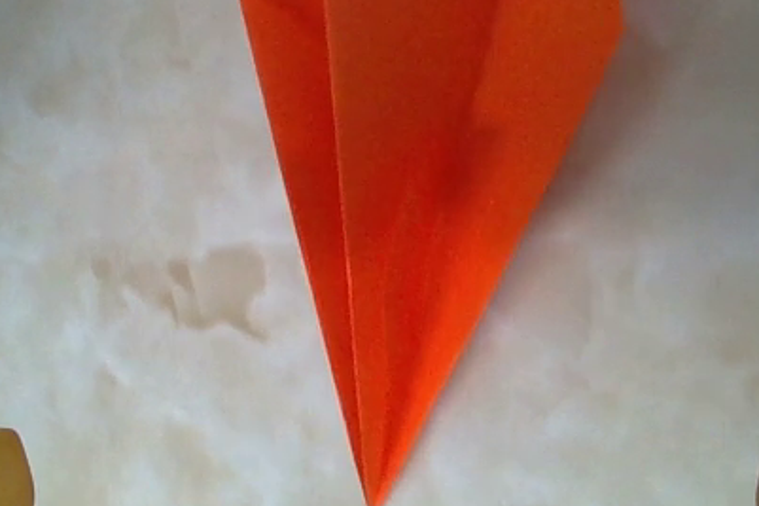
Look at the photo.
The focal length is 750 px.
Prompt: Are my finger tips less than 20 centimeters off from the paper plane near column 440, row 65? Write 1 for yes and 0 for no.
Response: 1

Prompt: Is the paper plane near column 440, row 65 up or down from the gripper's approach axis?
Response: up

